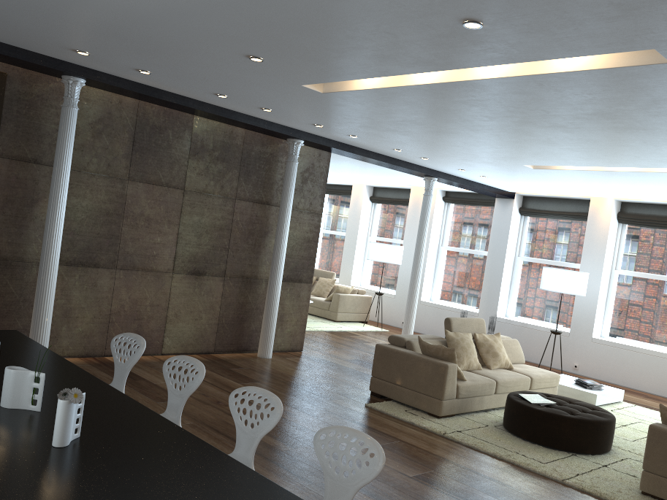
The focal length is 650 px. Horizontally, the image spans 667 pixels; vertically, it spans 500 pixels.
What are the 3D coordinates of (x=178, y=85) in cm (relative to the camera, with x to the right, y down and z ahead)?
(-156, -166, 654)

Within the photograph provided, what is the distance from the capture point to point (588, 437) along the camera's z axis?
605 centimetres

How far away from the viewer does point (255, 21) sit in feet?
13.7

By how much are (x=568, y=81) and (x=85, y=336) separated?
5469 mm

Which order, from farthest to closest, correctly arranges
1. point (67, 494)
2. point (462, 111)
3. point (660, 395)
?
1. point (660, 395)
2. point (462, 111)
3. point (67, 494)

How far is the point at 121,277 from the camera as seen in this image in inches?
287

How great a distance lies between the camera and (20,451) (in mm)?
2422

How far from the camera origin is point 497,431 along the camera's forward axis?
21.2ft

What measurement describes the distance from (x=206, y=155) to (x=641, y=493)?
18.8 ft

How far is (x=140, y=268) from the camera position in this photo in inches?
293

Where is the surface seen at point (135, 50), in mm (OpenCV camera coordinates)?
(-1635, -1653, 5357)

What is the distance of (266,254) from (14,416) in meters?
5.95

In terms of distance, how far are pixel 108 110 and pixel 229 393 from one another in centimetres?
328

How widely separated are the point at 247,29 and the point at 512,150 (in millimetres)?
4163

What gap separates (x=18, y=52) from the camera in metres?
5.88

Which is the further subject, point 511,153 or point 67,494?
point 511,153

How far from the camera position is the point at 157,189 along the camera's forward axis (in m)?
7.47

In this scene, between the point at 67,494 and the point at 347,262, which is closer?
the point at 67,494

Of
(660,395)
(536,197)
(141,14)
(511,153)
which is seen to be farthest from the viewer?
(536,197)

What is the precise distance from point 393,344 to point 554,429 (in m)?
2.00

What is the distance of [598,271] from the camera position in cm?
1084

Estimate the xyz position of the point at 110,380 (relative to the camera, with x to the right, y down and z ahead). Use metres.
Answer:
(-2.18, 1.28, 6.31)

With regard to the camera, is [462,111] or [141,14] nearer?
[141,14]
